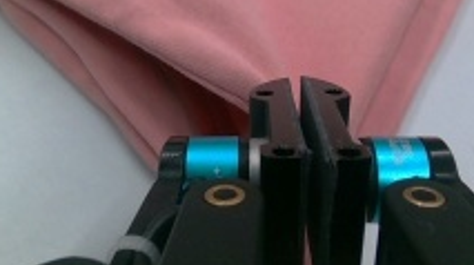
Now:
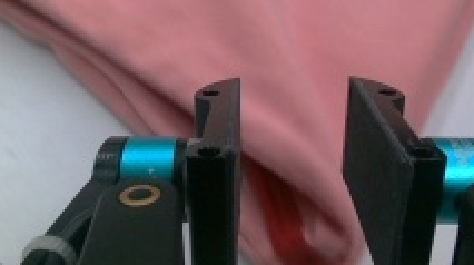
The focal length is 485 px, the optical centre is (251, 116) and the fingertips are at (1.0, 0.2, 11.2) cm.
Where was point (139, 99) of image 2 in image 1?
[99, 63]
